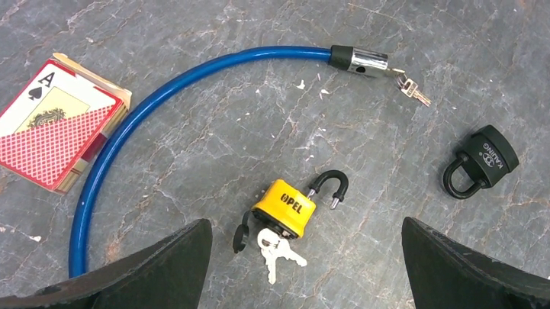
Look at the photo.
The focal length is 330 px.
Input: Someone directly in front of the camera, looking back at it, wants to face the black padlock at (480, 160). Should they turn right or left?
Output: Left.
Input: If this camera image were flipped horizontally once, which side of the yellow padlock at (284, 207) would the black padlock at (480, 160) be on: right or left?
Output: Left.
Input: If this picture were rotated 90 degrees clockwise, which of the black padlock at (480, 160) or the yellow padlock at (284, 207) would be further left?
Output: The yellow padlock.
